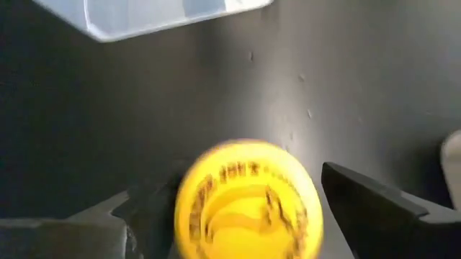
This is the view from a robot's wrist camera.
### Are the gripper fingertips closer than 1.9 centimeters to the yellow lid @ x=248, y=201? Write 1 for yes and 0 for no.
0

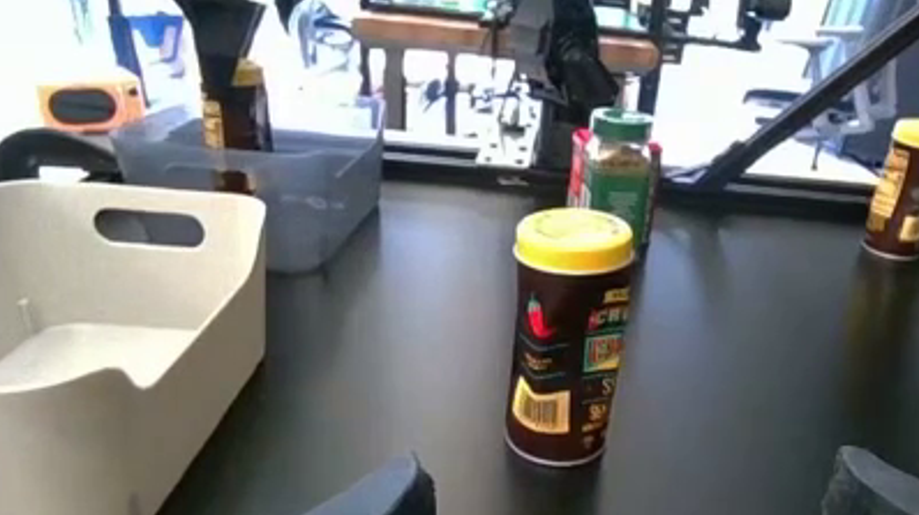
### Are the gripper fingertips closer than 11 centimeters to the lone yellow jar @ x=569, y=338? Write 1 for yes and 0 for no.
0

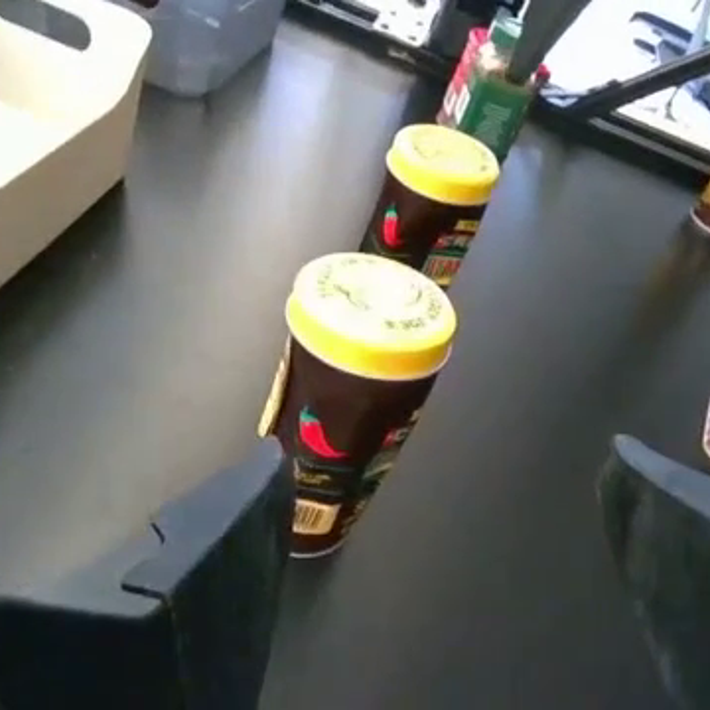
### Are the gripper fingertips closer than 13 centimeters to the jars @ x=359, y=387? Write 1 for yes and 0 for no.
1

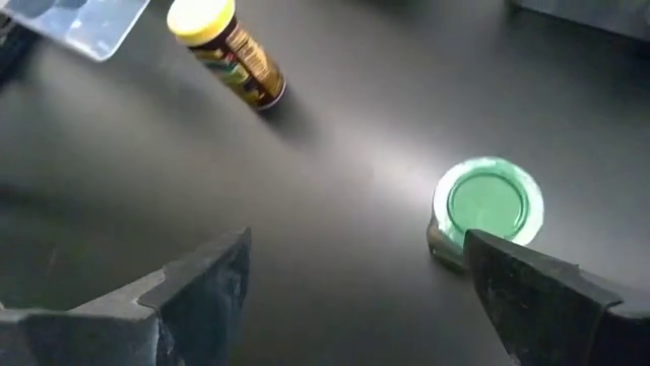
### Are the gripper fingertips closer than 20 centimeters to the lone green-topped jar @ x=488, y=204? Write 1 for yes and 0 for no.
1

